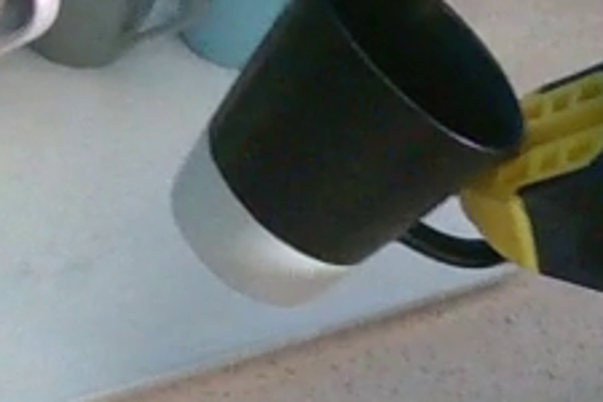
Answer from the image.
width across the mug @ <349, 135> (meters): 0.072
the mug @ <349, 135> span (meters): 0.125
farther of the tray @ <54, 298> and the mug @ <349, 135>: tray
